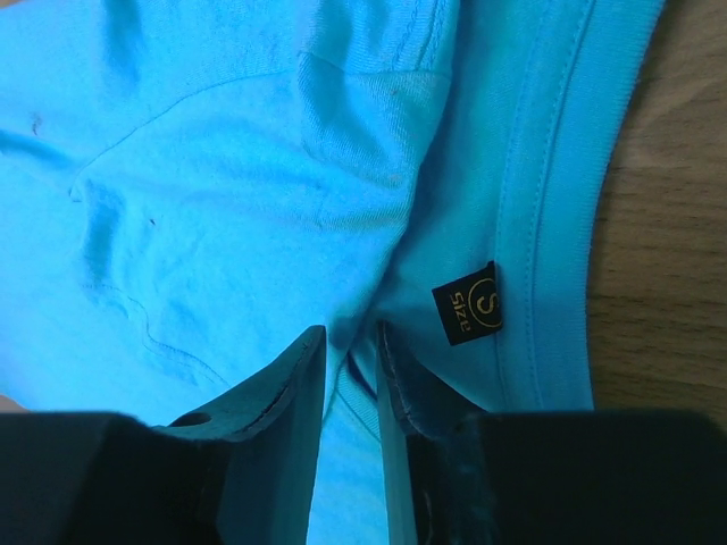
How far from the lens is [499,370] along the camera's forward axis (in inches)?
5.10

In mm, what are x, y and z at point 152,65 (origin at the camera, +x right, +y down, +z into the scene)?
(-78, -77, 162)

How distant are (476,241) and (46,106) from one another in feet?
0.700

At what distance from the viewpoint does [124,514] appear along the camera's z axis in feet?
0.123

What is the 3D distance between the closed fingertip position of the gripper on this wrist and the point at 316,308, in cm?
1.8

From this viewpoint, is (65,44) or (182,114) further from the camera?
(65,44)

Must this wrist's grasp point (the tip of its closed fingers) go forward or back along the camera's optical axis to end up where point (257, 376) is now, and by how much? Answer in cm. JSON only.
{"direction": "back", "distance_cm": 5.1}

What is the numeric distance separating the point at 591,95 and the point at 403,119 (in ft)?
0.135

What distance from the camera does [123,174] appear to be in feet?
0.641

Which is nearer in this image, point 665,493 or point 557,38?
point 665,493

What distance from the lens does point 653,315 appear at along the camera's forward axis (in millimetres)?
103

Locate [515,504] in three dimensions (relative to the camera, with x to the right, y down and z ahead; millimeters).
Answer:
(10, 15, 30)

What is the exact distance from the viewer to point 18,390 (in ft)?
1.574

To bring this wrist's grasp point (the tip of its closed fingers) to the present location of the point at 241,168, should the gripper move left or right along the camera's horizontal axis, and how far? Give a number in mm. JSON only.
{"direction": "left", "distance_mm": 37}

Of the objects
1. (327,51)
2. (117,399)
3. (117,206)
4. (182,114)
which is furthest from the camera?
(117,399)

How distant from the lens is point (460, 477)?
42mm

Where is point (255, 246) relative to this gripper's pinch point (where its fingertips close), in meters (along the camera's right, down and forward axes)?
(-0.036, -0.030, 0.018)

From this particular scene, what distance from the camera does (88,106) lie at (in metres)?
0.191

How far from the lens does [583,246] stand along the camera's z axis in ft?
0.349

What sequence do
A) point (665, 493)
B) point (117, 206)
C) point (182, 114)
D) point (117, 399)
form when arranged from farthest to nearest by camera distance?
point (117, 399) > point (117, 206) > point (182, 114) > point (665, 493)

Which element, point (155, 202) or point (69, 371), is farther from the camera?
point (69, 371)

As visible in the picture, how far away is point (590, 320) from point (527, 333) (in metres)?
0.016

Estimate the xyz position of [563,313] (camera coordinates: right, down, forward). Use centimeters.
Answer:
(5.1, 1.0, 11.4)

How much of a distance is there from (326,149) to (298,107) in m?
0.013

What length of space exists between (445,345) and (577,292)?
0.140ft

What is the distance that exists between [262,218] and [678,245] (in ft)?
0.396

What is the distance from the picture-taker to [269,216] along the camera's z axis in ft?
0.504
